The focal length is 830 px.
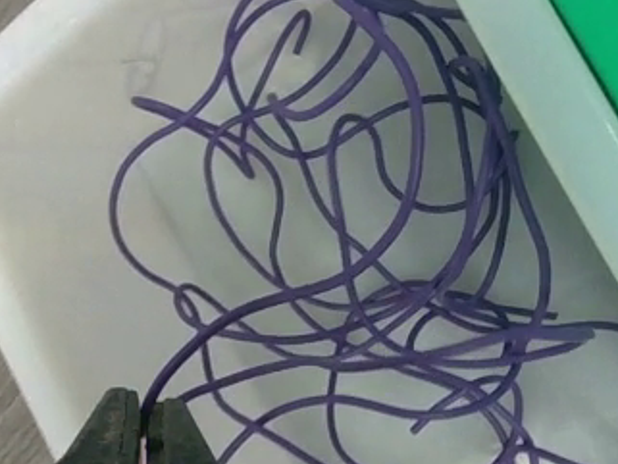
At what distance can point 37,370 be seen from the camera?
0.541 feet

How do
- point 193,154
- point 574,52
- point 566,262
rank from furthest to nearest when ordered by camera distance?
point 193,154
point 566,262
point 574,52

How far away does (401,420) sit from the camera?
0.216 m

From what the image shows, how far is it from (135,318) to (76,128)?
4.7 centimetres

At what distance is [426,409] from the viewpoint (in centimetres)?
21.2

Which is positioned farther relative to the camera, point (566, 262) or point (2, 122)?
point (566, 262)

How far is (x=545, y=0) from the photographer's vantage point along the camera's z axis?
0.129m

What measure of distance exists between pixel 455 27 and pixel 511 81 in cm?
7.0

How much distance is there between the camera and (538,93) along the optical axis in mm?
130

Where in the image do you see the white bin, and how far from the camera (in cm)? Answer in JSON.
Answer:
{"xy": [51, 112], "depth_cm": 18.2}

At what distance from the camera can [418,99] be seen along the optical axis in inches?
7.98

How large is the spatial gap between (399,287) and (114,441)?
0.366ft

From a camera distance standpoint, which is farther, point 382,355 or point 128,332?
point 382,355

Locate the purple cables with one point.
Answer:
(378, 247)

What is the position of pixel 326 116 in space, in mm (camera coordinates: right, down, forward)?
(3, -28, 211)

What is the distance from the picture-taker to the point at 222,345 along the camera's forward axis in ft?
0.732

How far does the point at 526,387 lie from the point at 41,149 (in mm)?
126

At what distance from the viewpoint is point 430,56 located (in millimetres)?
201

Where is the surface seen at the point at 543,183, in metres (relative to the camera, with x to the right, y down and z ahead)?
(0.050, -0.010, 0.196)
